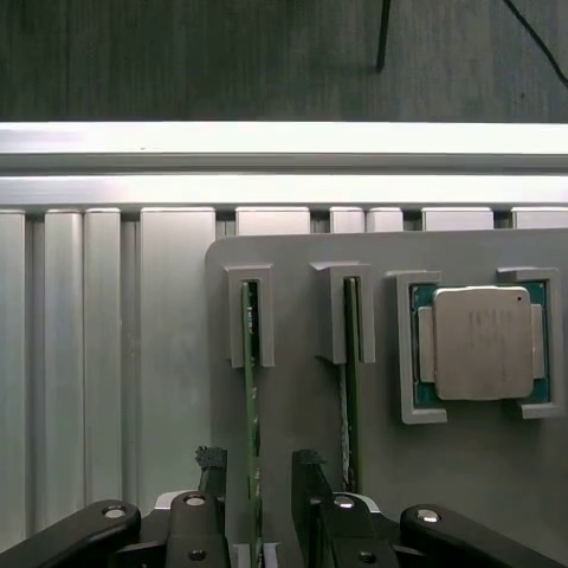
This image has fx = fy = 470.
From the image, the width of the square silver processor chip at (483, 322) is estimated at 3.8 centimeters.
